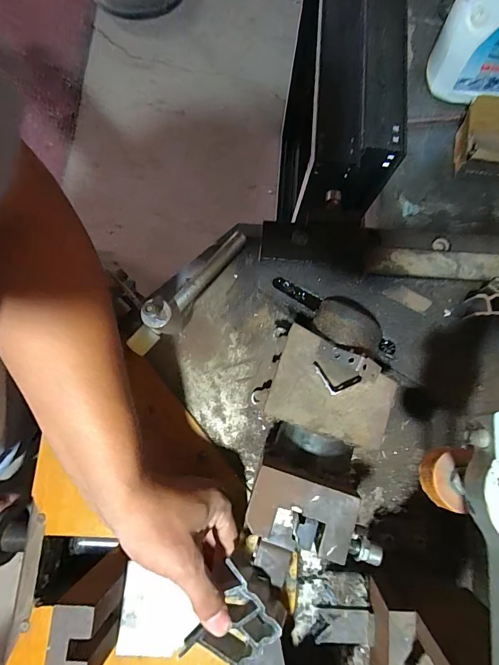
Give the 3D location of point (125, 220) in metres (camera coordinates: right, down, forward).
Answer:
(-0.447, -0.418, 1.410)

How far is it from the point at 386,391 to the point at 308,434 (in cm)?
7.8

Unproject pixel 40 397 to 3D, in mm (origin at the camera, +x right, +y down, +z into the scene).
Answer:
(-156, 49, 301)

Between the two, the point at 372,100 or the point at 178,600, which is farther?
the point at 372,100

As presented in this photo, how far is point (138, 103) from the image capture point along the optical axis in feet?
5.032

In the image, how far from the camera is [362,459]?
0.386m

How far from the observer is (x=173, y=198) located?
5.177 feet

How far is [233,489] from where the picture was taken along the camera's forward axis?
0.396 metres

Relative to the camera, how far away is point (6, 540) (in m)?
0.474

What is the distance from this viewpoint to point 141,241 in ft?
4.707

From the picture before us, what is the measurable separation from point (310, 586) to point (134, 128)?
1701 millimetres

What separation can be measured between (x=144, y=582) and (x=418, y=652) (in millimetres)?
226

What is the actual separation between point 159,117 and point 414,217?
1.344 m

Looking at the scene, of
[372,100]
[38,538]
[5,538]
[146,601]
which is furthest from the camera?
[372,100]

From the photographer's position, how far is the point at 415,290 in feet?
1.193

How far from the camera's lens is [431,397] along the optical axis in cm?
37.4

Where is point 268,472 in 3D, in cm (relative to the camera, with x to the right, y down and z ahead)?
(1.7, 10.5, 27.6)

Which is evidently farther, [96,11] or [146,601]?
[96,11]

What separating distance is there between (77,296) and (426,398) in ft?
1.136

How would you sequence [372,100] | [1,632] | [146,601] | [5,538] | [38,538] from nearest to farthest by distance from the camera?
[146,601] → [38,538] → [5,538] → [372,100] → [1,632]

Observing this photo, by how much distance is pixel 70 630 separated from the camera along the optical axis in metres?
0.282

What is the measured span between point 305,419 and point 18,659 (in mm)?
368

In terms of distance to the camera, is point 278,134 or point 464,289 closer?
point 464,289
